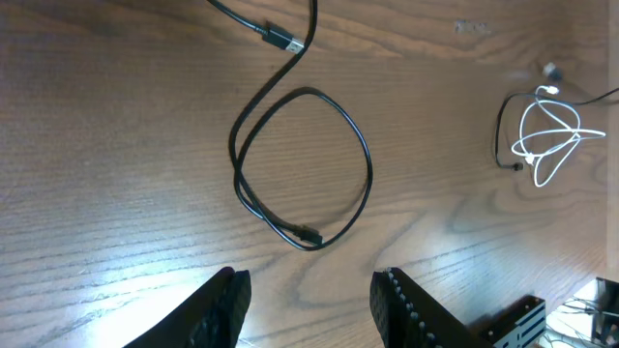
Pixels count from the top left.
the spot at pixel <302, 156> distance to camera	11 inches
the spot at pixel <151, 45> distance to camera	9 inches
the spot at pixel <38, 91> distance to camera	7 inches
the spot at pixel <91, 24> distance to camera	8 inches
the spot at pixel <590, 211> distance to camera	26 inches
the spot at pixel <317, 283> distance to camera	12 inches
